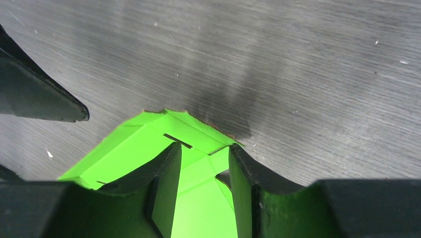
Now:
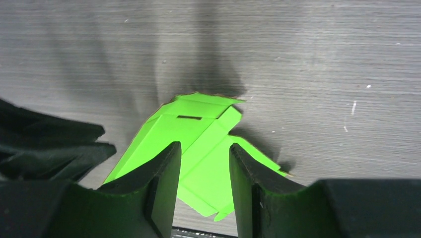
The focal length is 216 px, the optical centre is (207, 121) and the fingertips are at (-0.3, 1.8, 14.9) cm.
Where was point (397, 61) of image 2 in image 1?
out of view
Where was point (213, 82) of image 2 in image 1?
[218, 113]
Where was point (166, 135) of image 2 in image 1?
[145, 149]
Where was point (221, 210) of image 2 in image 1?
out of view
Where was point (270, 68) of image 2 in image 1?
[284, 120]
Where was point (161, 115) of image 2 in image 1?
[145, 124]
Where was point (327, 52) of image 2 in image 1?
[355, 124]
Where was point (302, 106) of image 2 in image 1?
[309, 177]
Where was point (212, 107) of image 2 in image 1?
[206, 139]
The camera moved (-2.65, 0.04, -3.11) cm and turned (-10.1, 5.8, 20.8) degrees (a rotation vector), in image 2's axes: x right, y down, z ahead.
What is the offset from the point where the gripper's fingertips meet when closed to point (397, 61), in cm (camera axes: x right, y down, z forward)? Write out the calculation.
Match in image 1: out of view, so can't triangulate
Depth ≈ 19.3 cm
Right of the camera ≈ 17.3 cm
Down from the camera ≈ -5.5 cm
From the fingertips = (right, down, depth) - fingertips = (17.3, -5.5, 19.3) - (-0.3, 1.8, 14.9) = (17.6, -7.3, 4.4) cm
Would closing now pinch that exact spot? no
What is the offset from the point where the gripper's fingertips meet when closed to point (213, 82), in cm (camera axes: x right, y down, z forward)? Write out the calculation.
Match in image 1: (218, 113)
Lens distortion: small
Without the rotation = (218, 113) rotated by (10.1, -5.8, -20.8) degrees = (186, 76)
Shift in x = 186 - 213 = -27 px
Pixels from centre = 186 - 207 = -21 px
Depth = (focal length × move right - pixels from centre × move ahead) / shift = (216 × (-2.65) - (-21) × (-3.11)) / (-27) = (-572.4 - 65.31) / (-27) = -637.71 / (-27) = 23.6 cm
Right of the camera = (x - centre x) × depth / focal length = (213 - 207) × 23.6 / 216 = 0.7 cm
Down from the camera = (y - centre y) × depth / focal length = (82 - 121) × 23.6 / 216 = -4.3 cm
From the fingertips = (right, down, depth) - fingertips = (0.7, -4.3, 23.6) - (-0.3, 1.8, 14.9) = (1.0, -6.1, 8.7) cm
Would closing now pinch that exact spot? no
